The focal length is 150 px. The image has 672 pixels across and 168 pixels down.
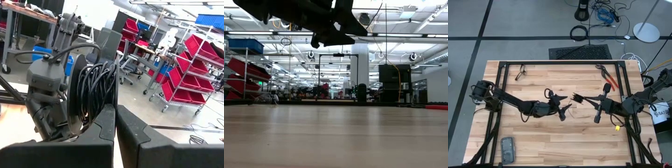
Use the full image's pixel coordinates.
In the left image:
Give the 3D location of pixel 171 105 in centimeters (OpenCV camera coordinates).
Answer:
(139.7, 51.4, 366.7)

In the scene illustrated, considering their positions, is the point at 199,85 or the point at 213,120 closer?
the point at 199,85

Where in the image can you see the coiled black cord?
[94, 89]

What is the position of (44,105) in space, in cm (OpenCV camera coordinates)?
(-12.8, 4.0, 27.8)

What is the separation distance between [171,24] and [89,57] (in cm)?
377.3

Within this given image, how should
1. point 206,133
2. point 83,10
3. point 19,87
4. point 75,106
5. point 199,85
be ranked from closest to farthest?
point 75,106 < point 19,87 < point 206,133 < point 199,85 < point 83,10

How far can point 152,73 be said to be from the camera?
151.41 inches

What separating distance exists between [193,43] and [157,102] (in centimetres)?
141.3

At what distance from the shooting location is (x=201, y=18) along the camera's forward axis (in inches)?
114.21

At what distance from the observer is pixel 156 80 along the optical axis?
143.14 inches

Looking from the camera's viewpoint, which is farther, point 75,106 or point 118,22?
point 118,22

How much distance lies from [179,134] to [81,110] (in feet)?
9.226

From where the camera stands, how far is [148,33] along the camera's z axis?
487.2 cm

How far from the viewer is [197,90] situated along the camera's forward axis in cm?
330.6

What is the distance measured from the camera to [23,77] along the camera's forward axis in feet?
7.408

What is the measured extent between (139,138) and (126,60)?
12.514 ft

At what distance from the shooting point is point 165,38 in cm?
339.6

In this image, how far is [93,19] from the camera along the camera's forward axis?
4.719m
